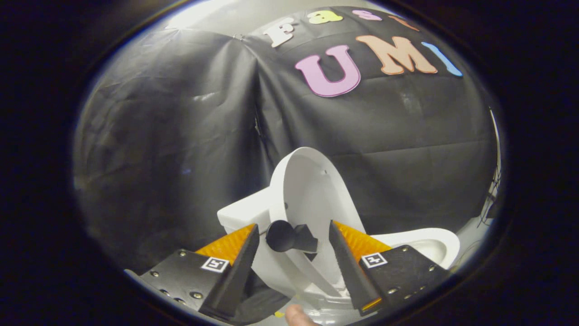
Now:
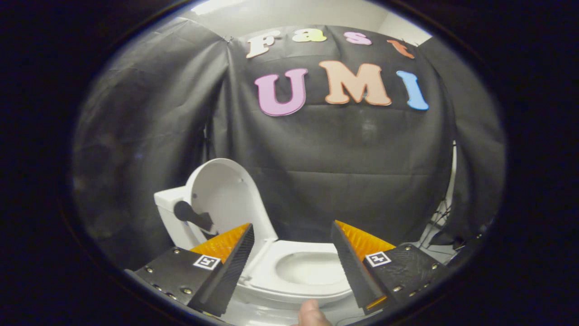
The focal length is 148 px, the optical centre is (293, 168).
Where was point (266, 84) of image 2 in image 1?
[310, 66]
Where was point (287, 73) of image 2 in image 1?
[327, 52]
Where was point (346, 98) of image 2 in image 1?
[401, 68]
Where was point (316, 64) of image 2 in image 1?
[353, 40]
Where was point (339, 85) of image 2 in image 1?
[388, 57]
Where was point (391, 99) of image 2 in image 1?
[435, 67]
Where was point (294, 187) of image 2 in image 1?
[375, 171]
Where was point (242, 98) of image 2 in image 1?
[287, 86]
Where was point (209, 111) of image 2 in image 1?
[255, 105]
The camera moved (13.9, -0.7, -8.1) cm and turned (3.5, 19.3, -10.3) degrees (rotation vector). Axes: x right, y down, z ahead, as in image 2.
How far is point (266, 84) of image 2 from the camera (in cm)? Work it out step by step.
In image 1: (310, 66)
Lens distortion: too large to triangulate
Estimated depth ≈ 73.5 cm
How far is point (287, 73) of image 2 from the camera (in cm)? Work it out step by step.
In image 1: (327, 52)
Lens distortion: too large to triangulate
Estimated depth ≈ 68.0 cm
